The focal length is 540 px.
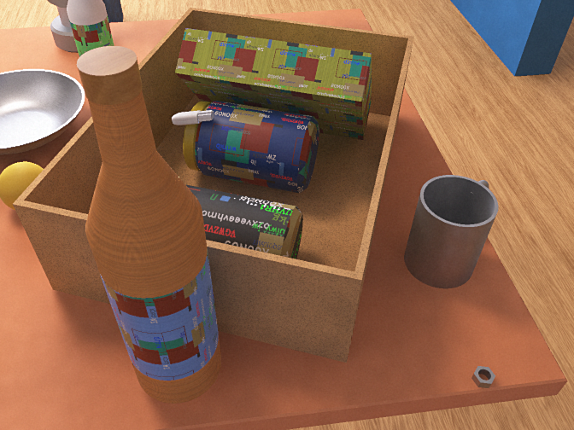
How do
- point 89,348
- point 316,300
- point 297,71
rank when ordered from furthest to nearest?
1. point 297,71
2. point 89,348
3. point 316,300

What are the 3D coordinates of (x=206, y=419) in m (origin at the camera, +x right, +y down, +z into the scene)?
(-0.067, 0.171, 0.452)

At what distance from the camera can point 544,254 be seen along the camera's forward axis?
1.461m

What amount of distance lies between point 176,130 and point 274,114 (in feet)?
0.607

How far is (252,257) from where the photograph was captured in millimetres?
422

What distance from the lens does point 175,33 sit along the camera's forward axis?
0.690m

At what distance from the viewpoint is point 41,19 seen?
2.398m

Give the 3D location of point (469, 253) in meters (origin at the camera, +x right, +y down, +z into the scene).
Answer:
(0.172, 0.037, 0.518)

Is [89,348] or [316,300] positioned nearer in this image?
[316,300]

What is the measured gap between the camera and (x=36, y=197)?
0.477 meters

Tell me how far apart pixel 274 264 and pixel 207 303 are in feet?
0.194

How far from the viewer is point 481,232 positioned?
1.641 feet

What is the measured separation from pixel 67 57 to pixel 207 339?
0.639 metres

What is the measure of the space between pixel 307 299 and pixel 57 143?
0.449 m

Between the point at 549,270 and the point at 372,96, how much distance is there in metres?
0.929

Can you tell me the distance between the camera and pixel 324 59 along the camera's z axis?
1.905 feet

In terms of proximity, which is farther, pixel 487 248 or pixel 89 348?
pixel 487 248

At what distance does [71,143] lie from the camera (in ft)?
1.699

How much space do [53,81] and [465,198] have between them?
0.580 metres

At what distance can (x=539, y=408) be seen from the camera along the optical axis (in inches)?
45.47

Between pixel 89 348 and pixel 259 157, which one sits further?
pixel 259 157

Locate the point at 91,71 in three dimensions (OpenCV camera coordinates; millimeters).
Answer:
(-97, -71, 267)

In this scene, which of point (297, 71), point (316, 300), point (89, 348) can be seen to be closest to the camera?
point (316, 300)
